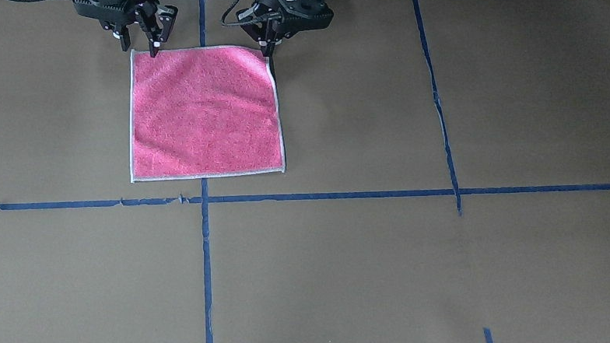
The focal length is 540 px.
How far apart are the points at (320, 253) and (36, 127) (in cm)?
49.5
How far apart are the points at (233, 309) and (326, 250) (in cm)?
16.4
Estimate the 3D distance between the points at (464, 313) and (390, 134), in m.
0.295
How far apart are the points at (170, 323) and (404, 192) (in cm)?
40.9
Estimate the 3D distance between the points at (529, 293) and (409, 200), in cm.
21.4
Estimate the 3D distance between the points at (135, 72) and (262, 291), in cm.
41.9
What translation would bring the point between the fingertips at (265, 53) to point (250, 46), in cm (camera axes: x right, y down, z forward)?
-2.5, -1.5, 1.7
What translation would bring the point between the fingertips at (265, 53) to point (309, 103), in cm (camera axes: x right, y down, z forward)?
7.4, 8.6, -0.8
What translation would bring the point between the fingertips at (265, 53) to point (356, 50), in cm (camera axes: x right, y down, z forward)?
16.5, -1.2, 3.9
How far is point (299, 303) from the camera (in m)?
0.778
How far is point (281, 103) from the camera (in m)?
0.905
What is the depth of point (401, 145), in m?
0.884
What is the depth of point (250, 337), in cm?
75.4
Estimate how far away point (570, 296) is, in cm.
79.9
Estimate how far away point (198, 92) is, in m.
0.905
